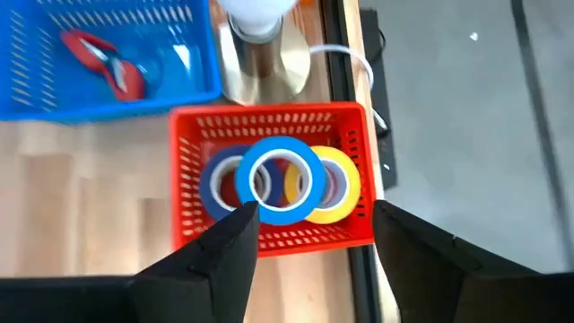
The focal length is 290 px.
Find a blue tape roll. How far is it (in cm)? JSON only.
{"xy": [275, 147], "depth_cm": 20.1}
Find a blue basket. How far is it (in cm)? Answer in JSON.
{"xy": [158, 30], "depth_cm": 27.6}
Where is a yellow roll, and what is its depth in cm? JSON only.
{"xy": [335, 207], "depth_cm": 22.5}
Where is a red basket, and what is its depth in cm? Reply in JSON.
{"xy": [208, 128], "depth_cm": 24.5}
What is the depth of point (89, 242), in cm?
24.2
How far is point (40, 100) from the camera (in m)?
0.233
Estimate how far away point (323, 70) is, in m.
0.301
